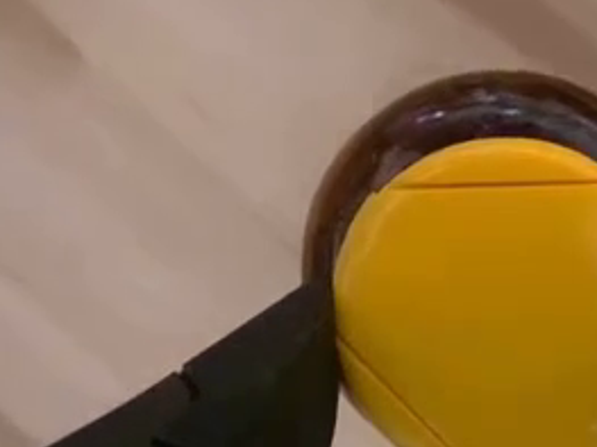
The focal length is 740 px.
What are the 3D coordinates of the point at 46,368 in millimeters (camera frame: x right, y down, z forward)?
(-100, 59, 329)

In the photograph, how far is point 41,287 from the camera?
32.7cm

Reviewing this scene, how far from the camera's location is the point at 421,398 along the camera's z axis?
97mm

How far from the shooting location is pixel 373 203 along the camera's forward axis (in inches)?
3.83

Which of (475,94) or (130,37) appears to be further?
(130,37)

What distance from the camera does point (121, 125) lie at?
0.315 meters

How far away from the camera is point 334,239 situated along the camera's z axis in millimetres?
113

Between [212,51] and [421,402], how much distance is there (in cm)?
23.4

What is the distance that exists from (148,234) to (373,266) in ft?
0.758

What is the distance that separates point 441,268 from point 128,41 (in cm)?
24.8

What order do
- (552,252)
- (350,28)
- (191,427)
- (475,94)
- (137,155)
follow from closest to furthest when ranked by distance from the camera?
1. (191,427)
2. (552,252)
3. (475,94)
4. (350,28)
5. (137,155)

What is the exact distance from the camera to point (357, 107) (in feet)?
0.972

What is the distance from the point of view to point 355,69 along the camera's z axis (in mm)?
295

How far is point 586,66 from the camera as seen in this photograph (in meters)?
0.277

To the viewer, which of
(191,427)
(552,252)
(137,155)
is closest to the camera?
(191,427)

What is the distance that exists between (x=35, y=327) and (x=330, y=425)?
0.258 m

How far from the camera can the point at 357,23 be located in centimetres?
29.4

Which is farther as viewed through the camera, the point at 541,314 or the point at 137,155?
the point at 137,155

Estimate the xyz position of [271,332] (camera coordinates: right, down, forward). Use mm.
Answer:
(-3, 12, 87)

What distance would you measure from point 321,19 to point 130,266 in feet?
0.418

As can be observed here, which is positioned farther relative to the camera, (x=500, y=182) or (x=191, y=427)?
(x=500, y=182)

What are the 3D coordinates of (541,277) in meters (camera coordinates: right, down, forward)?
(0.031, 0.007, 0.091)
